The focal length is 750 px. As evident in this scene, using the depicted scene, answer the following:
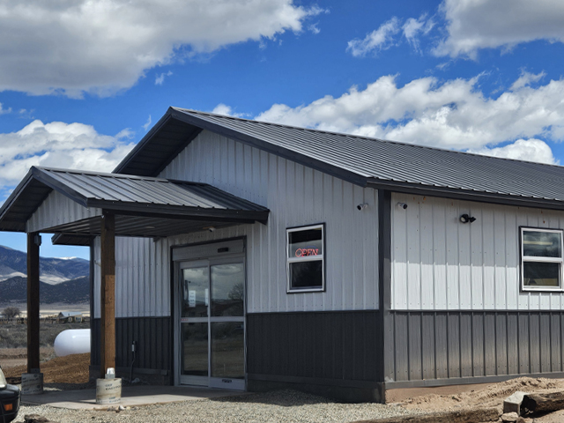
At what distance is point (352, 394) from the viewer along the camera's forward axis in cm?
1126

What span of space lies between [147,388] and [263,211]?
4.60 metres

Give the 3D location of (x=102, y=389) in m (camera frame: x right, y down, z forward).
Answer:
(-2.81, 2.78, 11.69)

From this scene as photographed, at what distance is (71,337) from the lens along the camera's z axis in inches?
993

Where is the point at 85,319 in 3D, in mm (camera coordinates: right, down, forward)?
(-14200, 7818, 54031)

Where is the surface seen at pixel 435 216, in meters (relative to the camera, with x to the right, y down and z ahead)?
(2.41, 0.08, 11.70)

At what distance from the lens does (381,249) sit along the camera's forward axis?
1095cm

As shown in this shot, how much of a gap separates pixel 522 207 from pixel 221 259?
558cm

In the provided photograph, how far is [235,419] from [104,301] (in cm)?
311

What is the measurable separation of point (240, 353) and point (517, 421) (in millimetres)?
5830

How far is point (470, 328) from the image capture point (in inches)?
469

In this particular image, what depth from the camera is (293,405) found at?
1112 centimetres

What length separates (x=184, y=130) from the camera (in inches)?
612

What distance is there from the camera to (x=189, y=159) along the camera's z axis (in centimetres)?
1580

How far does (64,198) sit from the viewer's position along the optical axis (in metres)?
13.1

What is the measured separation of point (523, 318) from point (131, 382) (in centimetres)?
840

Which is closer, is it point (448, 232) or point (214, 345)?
point (448, 232)

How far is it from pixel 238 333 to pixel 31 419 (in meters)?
5.49

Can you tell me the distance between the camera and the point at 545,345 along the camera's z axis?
13.0 meters

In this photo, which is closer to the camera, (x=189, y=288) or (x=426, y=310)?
(x=426, y=310)

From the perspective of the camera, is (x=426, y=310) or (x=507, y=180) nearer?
(x=426, y=310)
